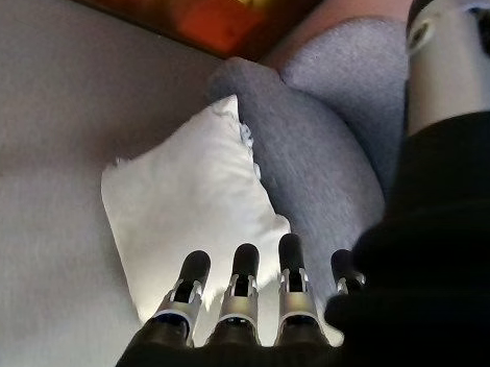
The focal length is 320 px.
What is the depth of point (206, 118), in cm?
69.4
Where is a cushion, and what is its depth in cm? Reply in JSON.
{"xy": [192, 195], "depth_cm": 64.4}
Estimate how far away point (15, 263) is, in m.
0.593
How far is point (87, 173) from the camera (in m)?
0.775
